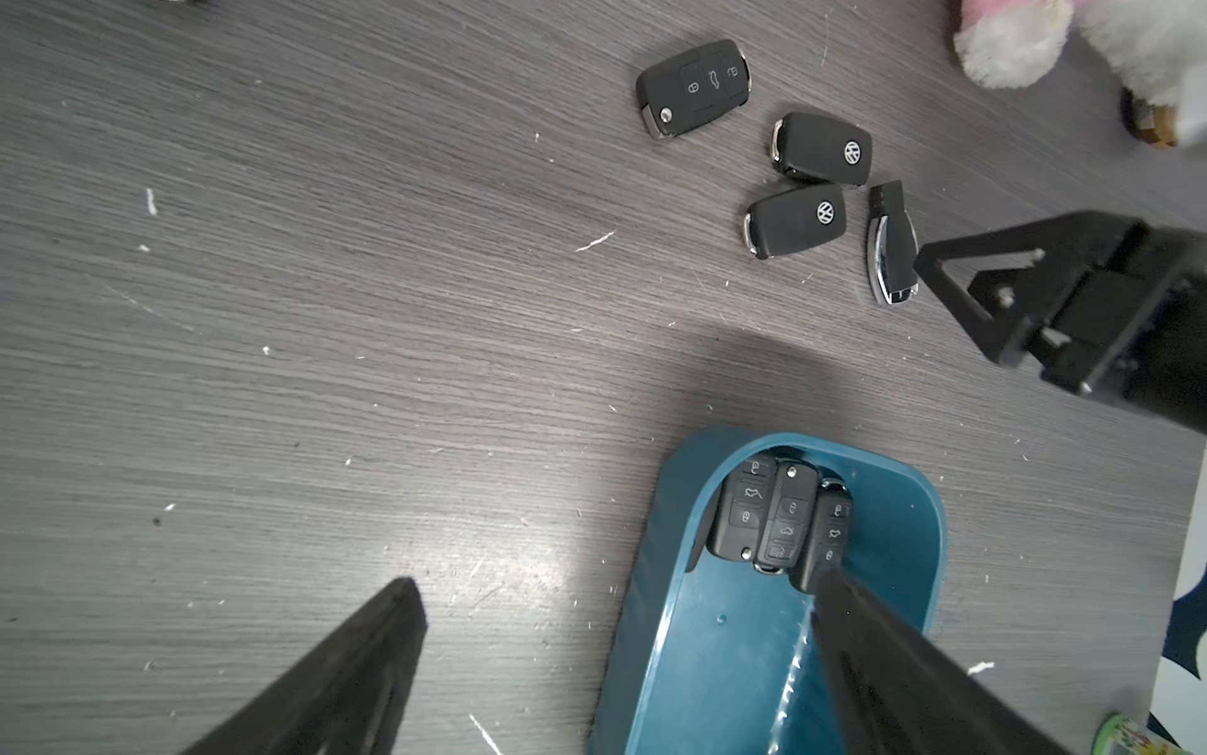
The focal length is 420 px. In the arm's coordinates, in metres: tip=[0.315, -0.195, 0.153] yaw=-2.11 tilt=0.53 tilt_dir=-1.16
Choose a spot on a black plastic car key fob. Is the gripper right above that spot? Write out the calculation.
Black plastic car key fob: at (798, 218)
Spot straight below the gripper: (529, 456)
Offset right in the image ~ 0.154 m
Offset up in the image ~ 0.125 m
Image right, in the arm's axes = (cos(yaw), sin(yaw)) = (cos(-2.11), sin(-2.11)) = (-0.513, -0.858)
Image up, in the arm's axes = (-sin(yaw), cos(yaw)) = (0.858, -0.513)
Move = offset right * image right + offset up * image up = 0.154 * (-0.513, -0.858) + 0.125 * (0.858, -0.513) = (0.028, -0.196) m
Target = tip + move = (0.315, -0.195) + (0.028, -0.196) = (0.343, -0.391) m
Length of the move = sqrt(0.028**2 + (-0.196)**2) = 0.198 m
Lined up (within 0.02 m)? 0.198 >= 0.02, so no
